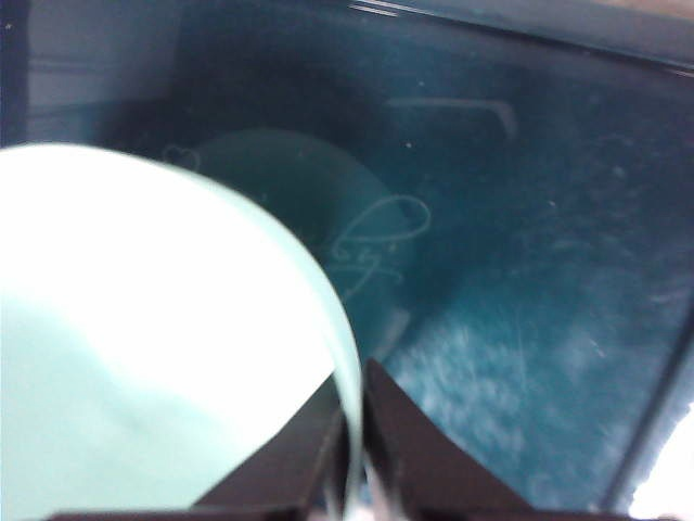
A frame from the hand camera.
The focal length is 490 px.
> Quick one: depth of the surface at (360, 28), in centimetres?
Roughly 12.7 centimetres from the viewpoint.
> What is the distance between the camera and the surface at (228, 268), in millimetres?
The camera is 133 millimetres from the surface at (228, 268).
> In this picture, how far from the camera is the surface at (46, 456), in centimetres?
Estimated at 13.6 centimetres.
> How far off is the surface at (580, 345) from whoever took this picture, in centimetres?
Its depth is about 13.9 centimetres.
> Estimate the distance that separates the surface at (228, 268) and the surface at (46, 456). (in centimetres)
They're about 7.3 centimetres apart.
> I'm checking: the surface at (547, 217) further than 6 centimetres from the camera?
yes
